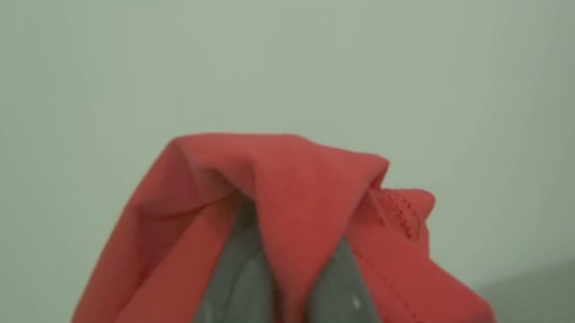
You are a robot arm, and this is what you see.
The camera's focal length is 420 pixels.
Q: point (66, 53) vs point (512, 176), which is further away
A: Point (512, 176)
Q: Depth of point (116, 49) from the viewer?
A: Around 0.415 m
Q: How far does the camera sit from point (267, 37)?
A: Around 0.474 m
